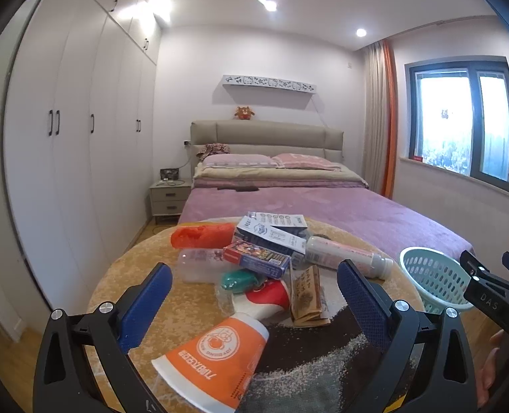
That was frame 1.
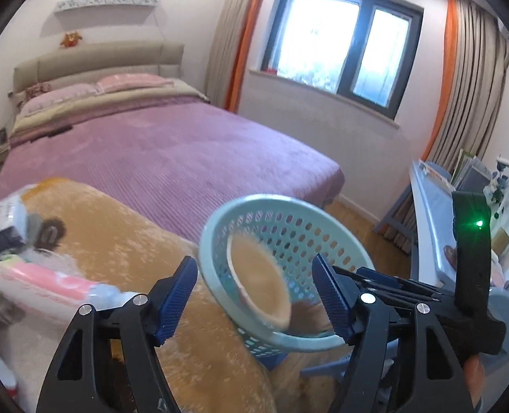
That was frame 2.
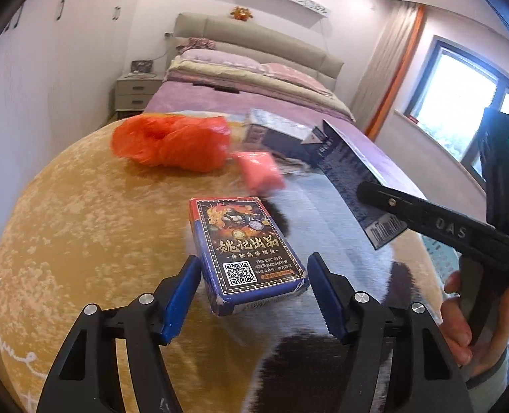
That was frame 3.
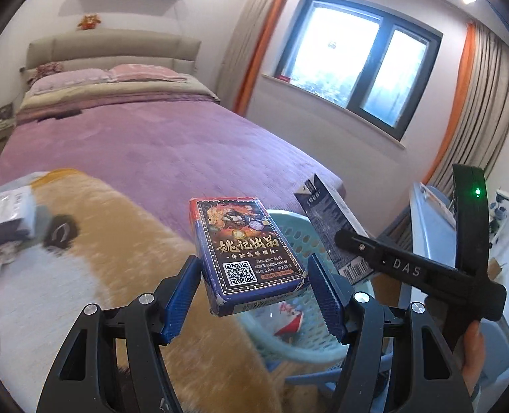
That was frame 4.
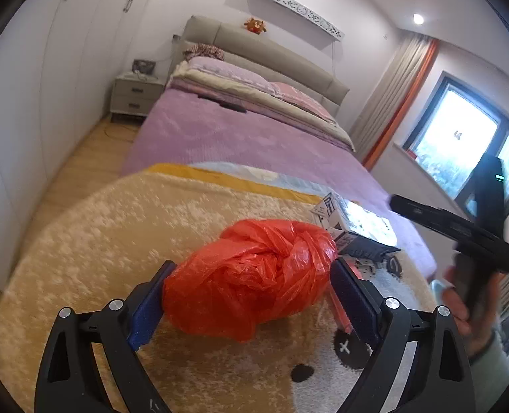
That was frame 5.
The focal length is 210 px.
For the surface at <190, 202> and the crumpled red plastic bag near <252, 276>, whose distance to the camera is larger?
the surface at <190, 202>
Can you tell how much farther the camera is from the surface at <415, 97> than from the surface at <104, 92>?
40.5cm
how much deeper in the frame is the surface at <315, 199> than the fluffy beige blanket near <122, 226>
16.4cm
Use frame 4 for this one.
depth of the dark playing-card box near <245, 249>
11.9cm
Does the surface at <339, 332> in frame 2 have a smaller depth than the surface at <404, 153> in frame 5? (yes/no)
yes
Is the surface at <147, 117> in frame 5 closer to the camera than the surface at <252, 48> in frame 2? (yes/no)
yes
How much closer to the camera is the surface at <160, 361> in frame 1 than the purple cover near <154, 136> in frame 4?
67.7cm
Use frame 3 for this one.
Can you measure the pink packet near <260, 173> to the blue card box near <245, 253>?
11.4cm
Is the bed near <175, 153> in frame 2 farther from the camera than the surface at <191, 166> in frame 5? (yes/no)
yes
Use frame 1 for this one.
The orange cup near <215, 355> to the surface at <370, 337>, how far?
15.7cm
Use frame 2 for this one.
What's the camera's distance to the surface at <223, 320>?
15.7cm
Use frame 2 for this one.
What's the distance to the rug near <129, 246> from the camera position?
17.9cm
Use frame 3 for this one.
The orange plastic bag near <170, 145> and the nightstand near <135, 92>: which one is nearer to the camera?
the orange plastic bag
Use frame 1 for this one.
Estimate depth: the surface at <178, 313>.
25.0cm
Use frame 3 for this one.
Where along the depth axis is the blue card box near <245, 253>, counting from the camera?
11.8cm
